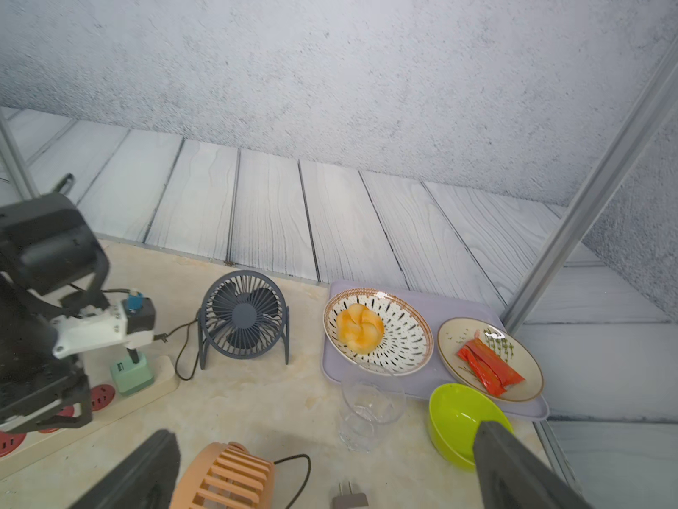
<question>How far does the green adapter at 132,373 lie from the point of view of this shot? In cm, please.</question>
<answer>Approx. 33.0 cm.</answer>
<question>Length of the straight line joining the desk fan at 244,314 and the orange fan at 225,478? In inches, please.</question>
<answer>Approx. 8.7 in.</answer>
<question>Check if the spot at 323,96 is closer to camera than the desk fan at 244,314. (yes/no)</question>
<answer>No.</answer>
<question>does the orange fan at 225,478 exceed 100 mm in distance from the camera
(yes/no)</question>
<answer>Yes.</answer>
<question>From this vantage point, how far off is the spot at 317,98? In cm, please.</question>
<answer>Approx. 67.7 cm.</answer>
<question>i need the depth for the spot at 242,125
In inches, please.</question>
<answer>Approx. 27.9 in.</answer>
